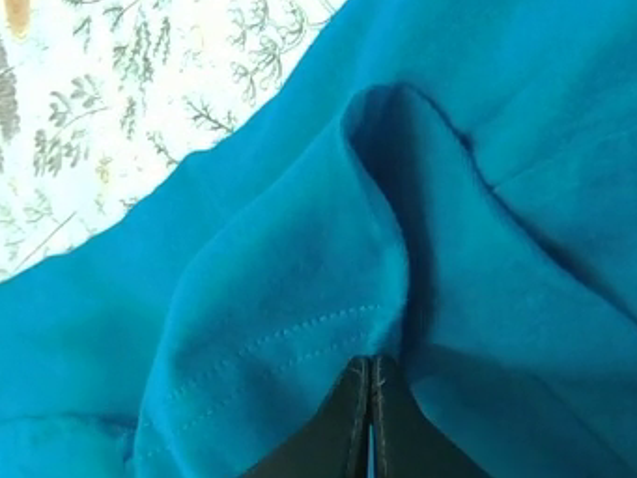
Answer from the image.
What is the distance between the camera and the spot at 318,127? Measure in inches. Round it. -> It's roughly 7 in from the lens.
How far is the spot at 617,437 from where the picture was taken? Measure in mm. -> 119 mm, roughly.
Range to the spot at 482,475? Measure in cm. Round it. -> Roughly 8 cm.
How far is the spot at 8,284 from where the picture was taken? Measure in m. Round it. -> About 0.43 m.
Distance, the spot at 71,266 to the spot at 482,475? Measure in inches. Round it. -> 11 in
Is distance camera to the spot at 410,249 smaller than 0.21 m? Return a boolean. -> true
